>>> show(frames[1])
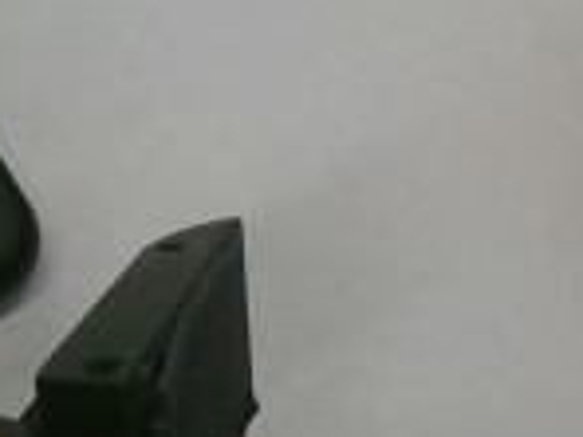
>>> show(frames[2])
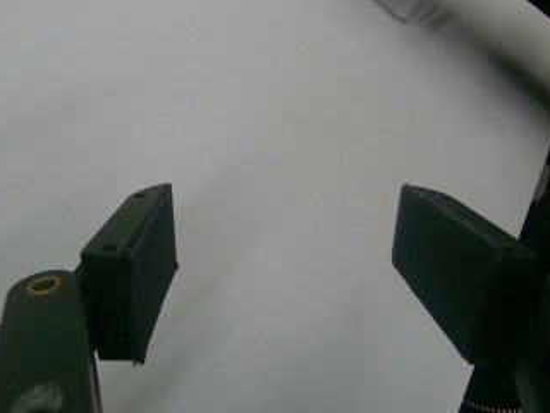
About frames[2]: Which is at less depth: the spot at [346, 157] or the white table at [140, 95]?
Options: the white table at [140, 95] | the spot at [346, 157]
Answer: the white table at [140, 95]
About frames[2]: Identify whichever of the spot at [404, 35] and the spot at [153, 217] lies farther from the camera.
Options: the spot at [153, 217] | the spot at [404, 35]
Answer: the spot at [404, 35]
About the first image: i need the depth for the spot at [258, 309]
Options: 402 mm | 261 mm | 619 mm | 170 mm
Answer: 170 mm
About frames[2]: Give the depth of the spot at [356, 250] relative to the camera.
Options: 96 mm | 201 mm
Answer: 201 mm
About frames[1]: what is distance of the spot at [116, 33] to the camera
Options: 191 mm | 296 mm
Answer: 191 mm
